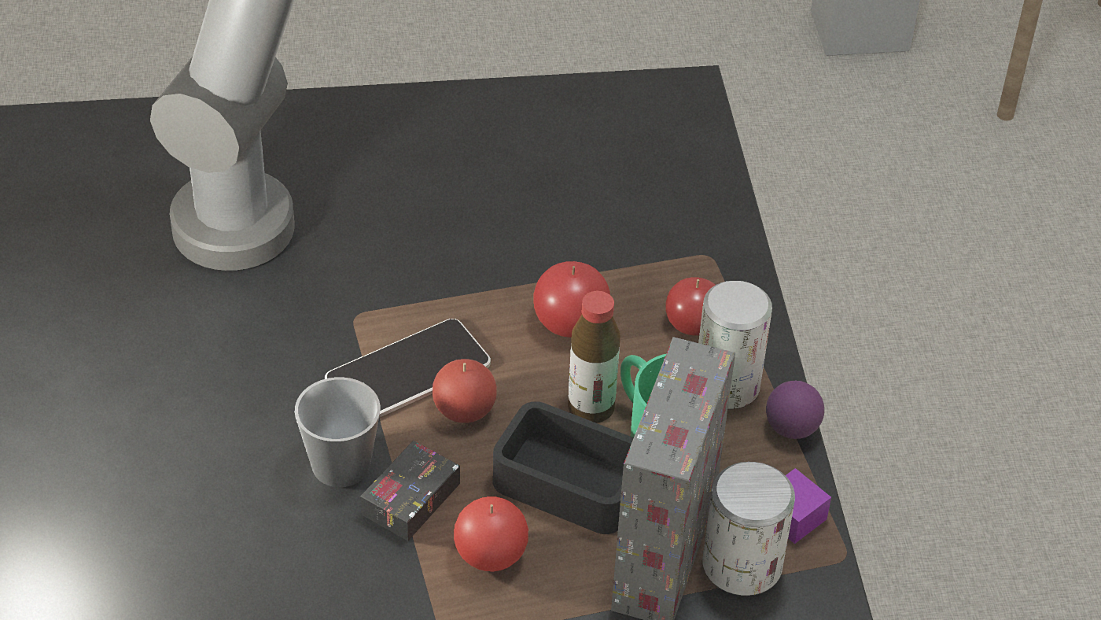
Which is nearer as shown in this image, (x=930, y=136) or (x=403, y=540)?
(x=403, y=540)

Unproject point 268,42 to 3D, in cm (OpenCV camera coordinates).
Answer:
(-26.8, -25.4, 198.9)

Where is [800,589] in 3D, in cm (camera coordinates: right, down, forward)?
(22.9, 25.7, 192.0)

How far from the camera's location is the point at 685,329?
83.18 inches

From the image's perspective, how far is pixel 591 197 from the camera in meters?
2.278

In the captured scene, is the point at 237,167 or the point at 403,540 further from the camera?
the point at 237,167

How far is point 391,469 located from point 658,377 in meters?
0.301

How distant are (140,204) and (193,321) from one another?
0.187m

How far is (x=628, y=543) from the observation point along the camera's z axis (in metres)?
1.819

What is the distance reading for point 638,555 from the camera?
182.6 cm

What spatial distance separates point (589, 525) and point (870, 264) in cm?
136.2

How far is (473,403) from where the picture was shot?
201.0 centimetres

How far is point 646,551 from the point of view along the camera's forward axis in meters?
1.819

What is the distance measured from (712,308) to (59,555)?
2.136 feet

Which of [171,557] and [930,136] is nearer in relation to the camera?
[171,557]

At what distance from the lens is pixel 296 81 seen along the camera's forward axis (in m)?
3.471

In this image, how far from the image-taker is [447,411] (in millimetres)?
2018
